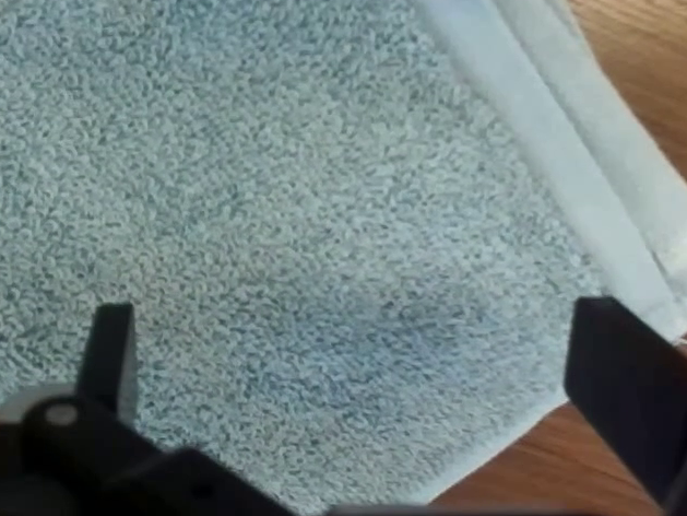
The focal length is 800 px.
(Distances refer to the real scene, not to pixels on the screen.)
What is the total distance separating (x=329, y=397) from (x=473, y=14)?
0.107 metres

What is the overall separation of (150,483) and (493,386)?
153mm

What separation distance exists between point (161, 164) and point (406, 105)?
0.061 metres

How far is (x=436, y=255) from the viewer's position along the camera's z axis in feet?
0.697

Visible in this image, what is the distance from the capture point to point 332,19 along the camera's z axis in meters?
0.187

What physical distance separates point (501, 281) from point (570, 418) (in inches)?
2.43

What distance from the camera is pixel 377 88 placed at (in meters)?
0.194

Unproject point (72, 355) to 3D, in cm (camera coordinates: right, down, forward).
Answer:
(-7.0, 2.6, 20.1)

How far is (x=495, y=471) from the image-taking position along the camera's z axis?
0.837 ft

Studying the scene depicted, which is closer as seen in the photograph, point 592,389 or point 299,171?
point 592,389

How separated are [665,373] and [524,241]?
0.076 metres

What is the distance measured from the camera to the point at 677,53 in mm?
226

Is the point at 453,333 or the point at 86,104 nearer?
the point at 86,104

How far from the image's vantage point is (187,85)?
0.189 m

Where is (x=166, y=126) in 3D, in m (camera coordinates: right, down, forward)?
(-0.043, -0.032, 0.191)

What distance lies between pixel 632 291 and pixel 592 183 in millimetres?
34

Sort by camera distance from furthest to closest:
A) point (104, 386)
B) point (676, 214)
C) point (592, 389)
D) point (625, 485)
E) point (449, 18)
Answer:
point (625, 485), point (676, 214), point (449, 18), point (592, 389), point (104, 386)

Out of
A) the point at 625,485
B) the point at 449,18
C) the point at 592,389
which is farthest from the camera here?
the point at 625,485

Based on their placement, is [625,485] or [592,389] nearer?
[592,389]

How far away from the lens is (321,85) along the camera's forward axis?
193mm

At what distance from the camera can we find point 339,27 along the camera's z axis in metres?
0.188

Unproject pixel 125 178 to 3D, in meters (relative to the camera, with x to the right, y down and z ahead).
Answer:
(-0.054, -0.020, 0.193)

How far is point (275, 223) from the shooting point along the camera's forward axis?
204 mm
